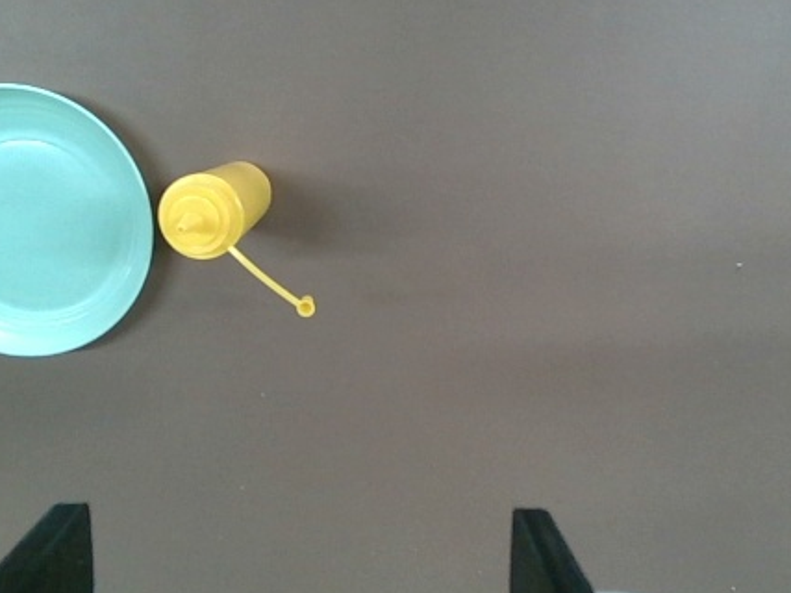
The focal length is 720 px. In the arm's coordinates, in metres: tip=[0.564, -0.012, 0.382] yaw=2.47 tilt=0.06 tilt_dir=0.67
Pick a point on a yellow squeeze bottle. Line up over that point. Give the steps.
Yellow squeeze bottle: at (212, 208)
Where the gripper would land: (342, 251)
Gap right in the image ≈ -0.066 m
Gap up in the image ≈ 0.049 m
Image right, in the arm's axes = (cos(yaw), sin(yaw)) = (cos(2.47), sin(2.47)) = (-0.783, 0.622)
Image up, in the arm's axes = (-sin(yaw), cos(yaw)) = (-0.622, -0.783)
Move = gap right · image right + gap up · image up = -0.066 · (-0.783, 0.622) + 0.049 · (-0.622, -0.783) = (0.021, -0.079) m
Goal = tip + move = (0.564, -0.012) + (0.021, -0.079) = (0.585, -0.091) m
Length of the move = √(0.021² + (-0.079)²) = 0.082 m
Lined up to begin with (within 0.02 m)? 0.082 ≥ 0.02, so no
